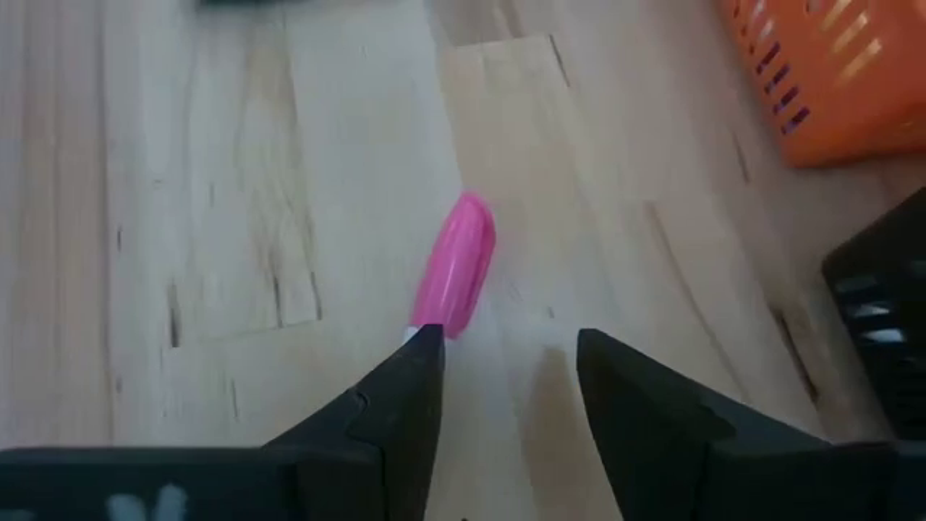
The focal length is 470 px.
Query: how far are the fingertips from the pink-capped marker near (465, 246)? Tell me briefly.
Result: roughly 1.0 in
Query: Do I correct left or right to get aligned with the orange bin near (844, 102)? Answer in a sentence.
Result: That's right.
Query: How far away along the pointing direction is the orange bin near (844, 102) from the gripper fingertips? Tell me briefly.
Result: Something like 0.7 in.
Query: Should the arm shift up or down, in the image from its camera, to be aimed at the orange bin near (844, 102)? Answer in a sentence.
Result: Move the hand up.
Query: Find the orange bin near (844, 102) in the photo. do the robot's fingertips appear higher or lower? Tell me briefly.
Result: The robot's fingertips are lower in the photo.
